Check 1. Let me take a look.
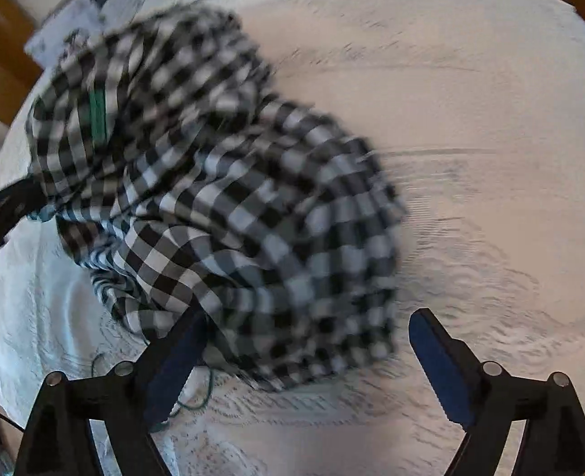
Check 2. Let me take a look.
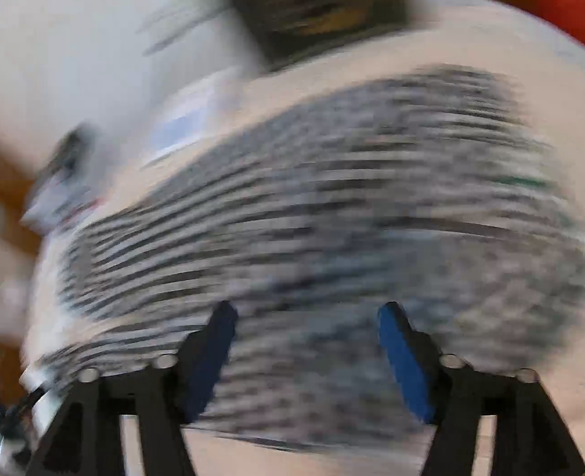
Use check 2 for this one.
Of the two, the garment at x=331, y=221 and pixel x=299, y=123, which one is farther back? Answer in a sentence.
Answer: Of the garment at x=331, y=221 and pixel x=299, y=123, the more remote from the camera is pixel x=299, y=123.
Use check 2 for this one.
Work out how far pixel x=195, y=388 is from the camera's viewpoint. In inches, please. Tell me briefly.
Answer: The range from the camera to pixel x=195, y=388 is 2.9 inches.
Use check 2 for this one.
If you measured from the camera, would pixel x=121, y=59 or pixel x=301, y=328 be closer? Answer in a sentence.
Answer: Comparing pixel x=121, y=59 and pixel x=301, y=328, the smaller distance from the camera belongs to pixel x=301, y=328.
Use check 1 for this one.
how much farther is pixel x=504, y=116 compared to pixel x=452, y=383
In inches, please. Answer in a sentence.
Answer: Subtracting the depth of pixel x=452, y=383 from that of pixel x=504, y=116 gives 3.5 inches.
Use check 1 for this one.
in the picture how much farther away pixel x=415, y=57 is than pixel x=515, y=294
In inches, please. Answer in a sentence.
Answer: The front-to-back separation from pixel x=515, y=294 back to pixel x=415, y=57 is 2.1 inches.
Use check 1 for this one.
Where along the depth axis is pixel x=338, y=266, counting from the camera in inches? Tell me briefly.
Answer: The distance from the camera to pixel x=338, y=266 is 4.8 inches.
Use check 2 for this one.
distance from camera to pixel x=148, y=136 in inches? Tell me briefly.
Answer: The camera's distance to pixel x=148, y=136 comes out to 17.3 inches.
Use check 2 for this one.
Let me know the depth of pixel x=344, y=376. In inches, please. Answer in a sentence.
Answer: The estimated depth of pixel x=344, y=376 from the camera is 7.0 inches.
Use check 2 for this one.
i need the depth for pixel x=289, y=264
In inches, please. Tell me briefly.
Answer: The image puts pixel x=289, y=264 at a depth of 9.0 inches.
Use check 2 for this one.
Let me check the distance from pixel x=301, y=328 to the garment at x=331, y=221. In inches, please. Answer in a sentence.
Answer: The distance from pixel x=301, y=328 to the garment at x=331, y=221 is 3.5 inches.
